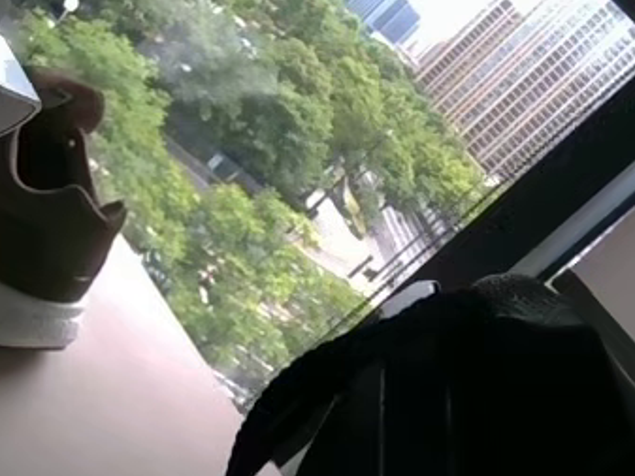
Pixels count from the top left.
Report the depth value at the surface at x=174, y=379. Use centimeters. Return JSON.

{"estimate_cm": 57.3}

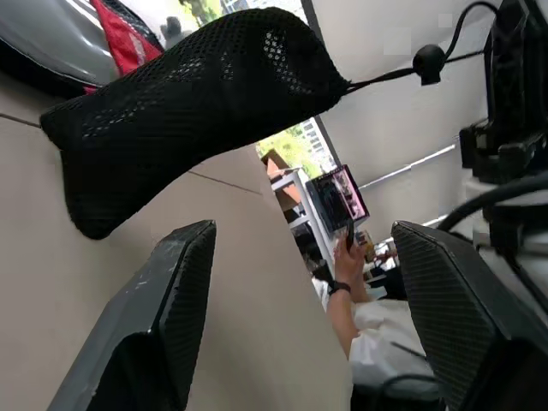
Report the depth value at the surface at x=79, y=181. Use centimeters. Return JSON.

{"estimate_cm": 18.5}

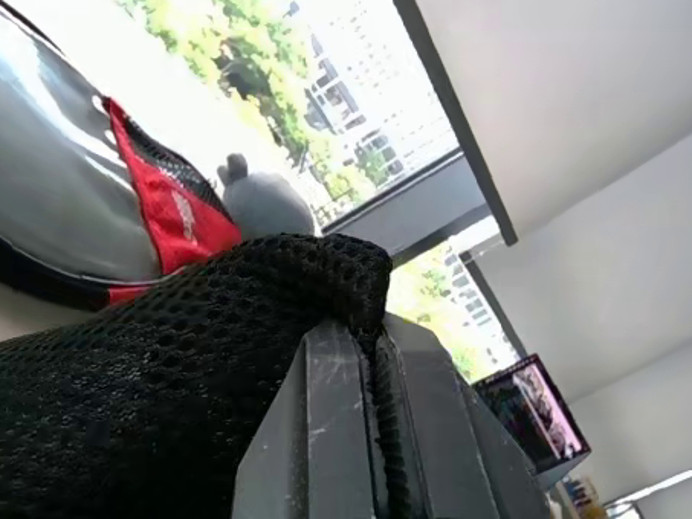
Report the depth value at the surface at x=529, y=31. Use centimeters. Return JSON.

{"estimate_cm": 87.8}

